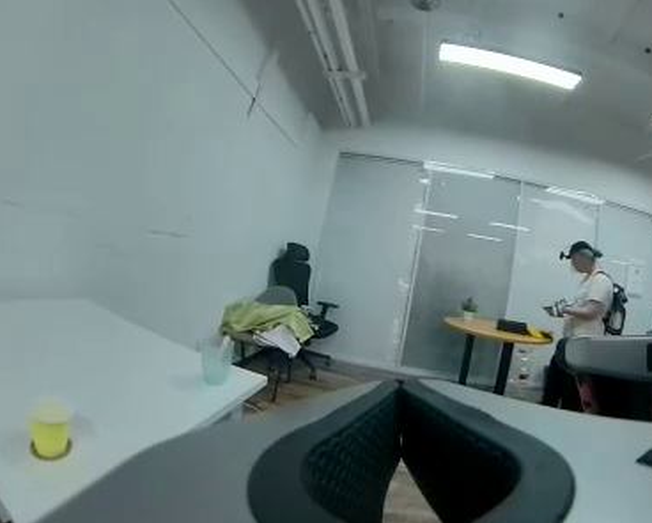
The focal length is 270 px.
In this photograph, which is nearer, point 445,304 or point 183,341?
point 183,341

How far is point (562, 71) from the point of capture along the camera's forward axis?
3.949 feet

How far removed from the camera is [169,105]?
1199 mm

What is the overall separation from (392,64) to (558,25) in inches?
73.11

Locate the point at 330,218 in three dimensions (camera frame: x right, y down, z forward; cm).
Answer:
(4.1, -46.8, 295.0)

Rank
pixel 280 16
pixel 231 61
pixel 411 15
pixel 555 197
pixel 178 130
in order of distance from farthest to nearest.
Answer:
1. pixel 555 197
2. pixel 411 15
3. pixel 280 16
4. pixel 231 61
5. pixel 178 130

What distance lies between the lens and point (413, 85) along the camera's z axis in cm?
274.7

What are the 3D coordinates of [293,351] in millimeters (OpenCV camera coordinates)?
(-237, 615, 1824)

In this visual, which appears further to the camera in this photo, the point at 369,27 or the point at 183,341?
the point at 369,27

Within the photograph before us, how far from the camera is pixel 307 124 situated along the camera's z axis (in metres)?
2.664

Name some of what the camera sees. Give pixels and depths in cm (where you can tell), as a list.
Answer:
- counter (91, 339)
- yellow cup (48, 431)
- pale green cup (213, 364): 59.1 cm

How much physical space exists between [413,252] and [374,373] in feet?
4.298

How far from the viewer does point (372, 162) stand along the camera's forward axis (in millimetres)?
2860

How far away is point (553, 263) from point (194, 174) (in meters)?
3.318

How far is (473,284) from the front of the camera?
2.477m

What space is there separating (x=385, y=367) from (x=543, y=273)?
2008 millimetres

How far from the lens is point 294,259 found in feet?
8.840

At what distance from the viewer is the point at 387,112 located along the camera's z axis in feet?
9.289
